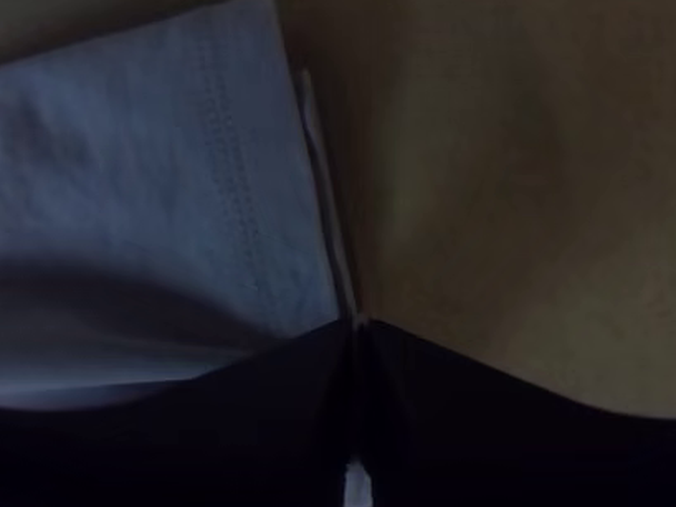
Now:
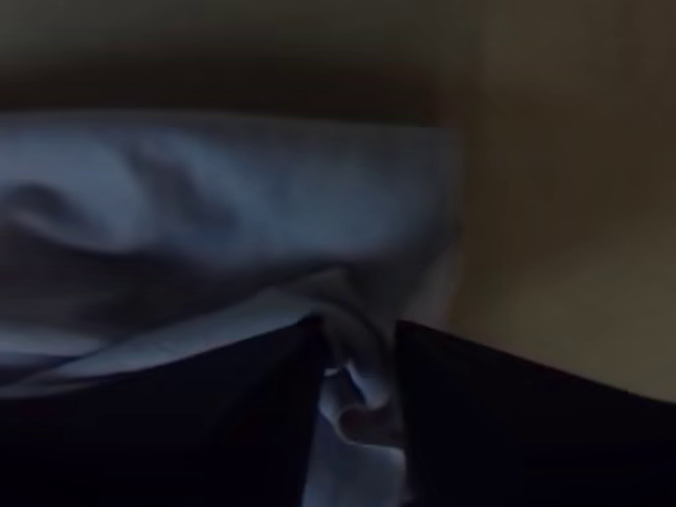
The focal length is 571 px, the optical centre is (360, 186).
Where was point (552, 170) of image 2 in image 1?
[389, 63]
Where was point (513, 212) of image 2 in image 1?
[360, 113]
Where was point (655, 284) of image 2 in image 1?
[546, 153]
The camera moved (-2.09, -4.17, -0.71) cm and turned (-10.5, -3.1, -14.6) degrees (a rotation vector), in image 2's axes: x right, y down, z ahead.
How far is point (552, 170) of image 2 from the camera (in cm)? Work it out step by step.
Same point in image 1: (389, 63)
Lens distortion: too large to triangulate
Depth by eye ≈ 12.2 cm
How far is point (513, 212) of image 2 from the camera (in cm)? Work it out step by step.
Same point in image 1: (360, 113)
Lens distortion: small
With the camera's turn undone = (360, 113) rotated by (10.5, 3.1, 14.6) degrees = (424, 10)
Disparity in y = 10 - 212 = -202 px
Pixels from centre = 10 - 186 = -176 px
Depth = (focal length · move down - pixels from centre · move ahead) / disparity = (571 · (-4.17) - (-176) · (-0.71)) / (-202) = (-2381.07 - 124.96) / (-202) = -2506.03 / (-202) = 12.4 cm
